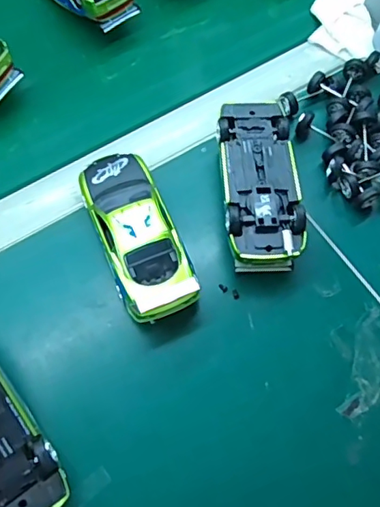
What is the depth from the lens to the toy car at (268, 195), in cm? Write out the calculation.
Edges: (250, 103), (273, 271)
True size parallel to the image plane ≈ 12.6 cm
Size in the image = sqrt((273 - 250)^2 + (271 - 103)^2) = 170 px
Focal length ≈ 520 px
Distance from the camera = focal length * true size / size in the image = 520 * 12.6 / 170 = 38.5 cm
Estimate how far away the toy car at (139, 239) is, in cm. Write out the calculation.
Edges: (102, 157), (170, 316)
True size parallel to the image plane ≈ 12.2 cm
Size in the image = sqrt((170 - 102)^2 + (316 - 157)^2) = 173 px
Distance from the camera = focal length * true size / size in the image = 520 * 12.2 / 173 = 36.7 cm
